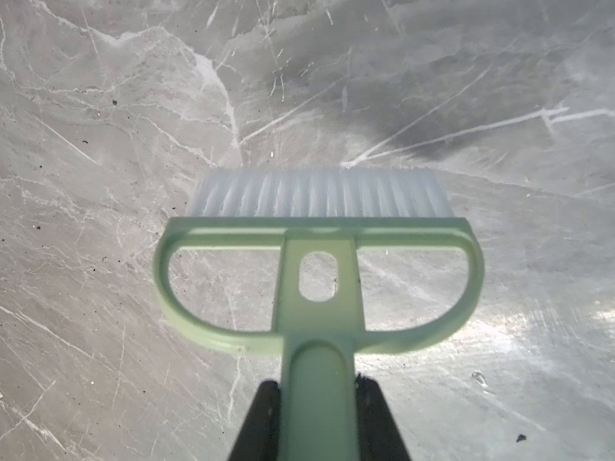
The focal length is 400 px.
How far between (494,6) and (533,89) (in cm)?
3.6

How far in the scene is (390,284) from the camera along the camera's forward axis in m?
0.207

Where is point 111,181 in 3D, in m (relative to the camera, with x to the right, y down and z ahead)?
(-0.130, -0.032, 0.269)

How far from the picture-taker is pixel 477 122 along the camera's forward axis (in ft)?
0.551

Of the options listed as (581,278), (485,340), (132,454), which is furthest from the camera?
(132,454)

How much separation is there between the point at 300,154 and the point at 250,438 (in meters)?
0.148

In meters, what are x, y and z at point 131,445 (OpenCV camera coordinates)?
(-0.134, 0.151, 0.336)

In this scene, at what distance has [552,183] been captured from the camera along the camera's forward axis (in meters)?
0.164

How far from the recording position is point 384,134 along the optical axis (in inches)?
7.32

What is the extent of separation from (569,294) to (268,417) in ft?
0.498

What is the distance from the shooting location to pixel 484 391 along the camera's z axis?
0.669 feet

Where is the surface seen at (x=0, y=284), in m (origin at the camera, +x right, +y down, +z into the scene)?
(-0.259, 0.040, 0.355)

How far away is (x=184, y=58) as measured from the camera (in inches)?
8.61

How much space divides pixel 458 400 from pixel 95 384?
0.272 m

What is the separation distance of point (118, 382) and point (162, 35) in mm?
239

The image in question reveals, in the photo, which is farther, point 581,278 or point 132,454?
point 132,454

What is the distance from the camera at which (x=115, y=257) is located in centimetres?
28.6

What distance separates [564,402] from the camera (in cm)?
19.0

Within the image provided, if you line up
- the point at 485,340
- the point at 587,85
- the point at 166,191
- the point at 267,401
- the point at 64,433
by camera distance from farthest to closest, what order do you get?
the point at 64,433 > the point at 166,191 > the point at 485,340 > the point at 587,85 > the point at 267,401

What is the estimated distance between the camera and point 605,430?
186 mm

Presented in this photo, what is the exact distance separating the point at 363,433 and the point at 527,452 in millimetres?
169

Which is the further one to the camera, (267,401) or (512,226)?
(512,226)

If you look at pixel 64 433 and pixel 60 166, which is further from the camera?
pixel 64 433
